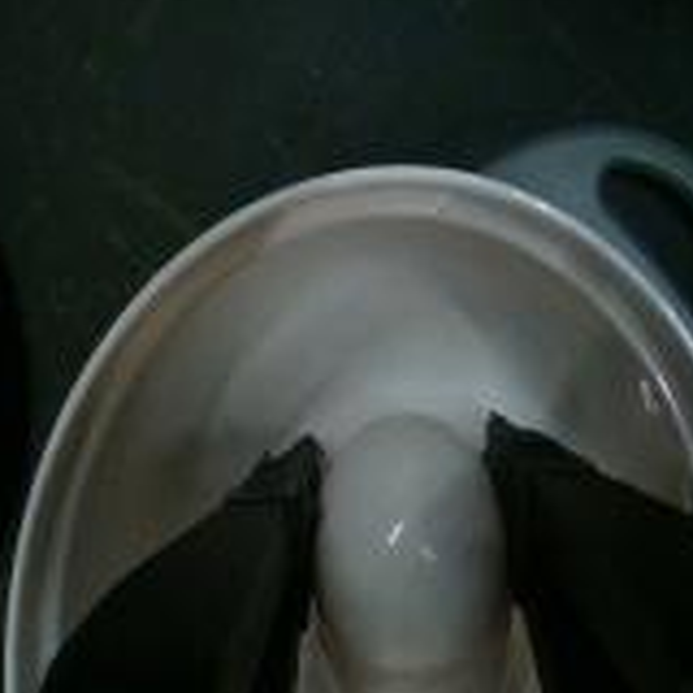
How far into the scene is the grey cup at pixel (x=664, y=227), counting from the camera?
The estimated depth of the grey cup at pixel (x=664, y=227) from the camera is 14.1 cm.
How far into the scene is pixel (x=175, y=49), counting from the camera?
The estimated depth of pixel (x=175, y=49) from the camera is 14.3 cm.
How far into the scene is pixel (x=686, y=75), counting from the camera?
The estimated depth of pixel (x=686, y=75) from the camera is 14.2 cm.
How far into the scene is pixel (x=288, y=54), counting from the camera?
The estimated depth of pixel (x=288, y=54) from the camera is 14.3 cm.
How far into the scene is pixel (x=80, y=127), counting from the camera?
The estimated depth of pixel (x=80, y=127) from the camera is 14.5 cm.
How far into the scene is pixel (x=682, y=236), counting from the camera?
The estimated depth of pixel (x=682, y=236) from the camera is 14.1 cm.
